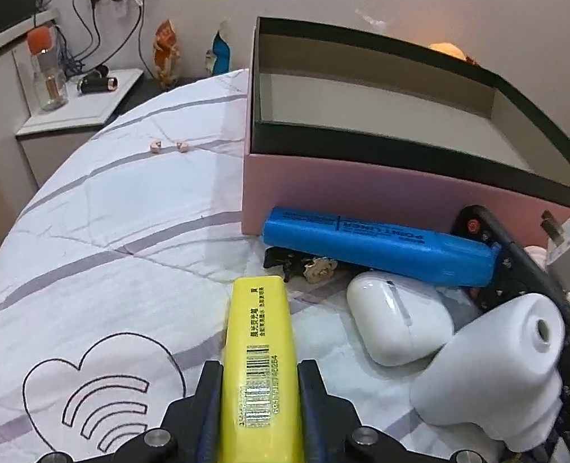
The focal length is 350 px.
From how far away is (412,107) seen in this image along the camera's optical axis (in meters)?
0.31

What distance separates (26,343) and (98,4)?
3.876ft

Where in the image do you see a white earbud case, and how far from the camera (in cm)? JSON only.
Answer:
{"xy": [393, 319], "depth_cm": 12.7}

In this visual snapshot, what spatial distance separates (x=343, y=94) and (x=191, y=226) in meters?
0.21

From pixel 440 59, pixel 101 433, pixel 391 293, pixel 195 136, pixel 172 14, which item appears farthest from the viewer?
pixel 172 14

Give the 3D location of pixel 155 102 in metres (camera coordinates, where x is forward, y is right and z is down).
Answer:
(0.263, -0.105, -0.111)

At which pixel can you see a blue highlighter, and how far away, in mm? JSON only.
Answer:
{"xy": [377, 248], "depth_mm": 141}

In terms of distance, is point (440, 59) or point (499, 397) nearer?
point (499, 397)

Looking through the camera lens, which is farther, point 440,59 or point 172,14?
point 172,14

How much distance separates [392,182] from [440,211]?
3.4 centimetres

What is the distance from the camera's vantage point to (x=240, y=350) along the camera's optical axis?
11.1 cm

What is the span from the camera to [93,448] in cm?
8.8

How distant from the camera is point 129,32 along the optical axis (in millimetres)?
928

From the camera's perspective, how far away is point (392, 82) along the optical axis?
0.34 metres

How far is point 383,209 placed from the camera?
0.526 feet

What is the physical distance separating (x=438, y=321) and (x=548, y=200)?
0.359ft

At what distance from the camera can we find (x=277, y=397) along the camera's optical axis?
9.8 cm

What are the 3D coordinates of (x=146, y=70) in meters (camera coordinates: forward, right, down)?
(1.042, -0.456, -0.572)

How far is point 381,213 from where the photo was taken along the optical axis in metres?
0.16
